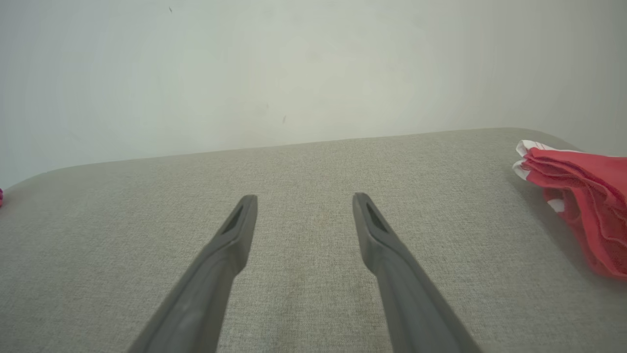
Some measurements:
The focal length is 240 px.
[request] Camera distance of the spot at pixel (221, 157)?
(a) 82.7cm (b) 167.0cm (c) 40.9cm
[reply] c
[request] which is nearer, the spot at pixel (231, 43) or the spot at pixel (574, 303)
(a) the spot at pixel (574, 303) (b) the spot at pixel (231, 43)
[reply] a
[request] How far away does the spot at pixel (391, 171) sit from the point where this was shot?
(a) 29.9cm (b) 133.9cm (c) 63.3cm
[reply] a
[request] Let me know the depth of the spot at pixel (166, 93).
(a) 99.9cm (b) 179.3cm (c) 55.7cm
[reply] c
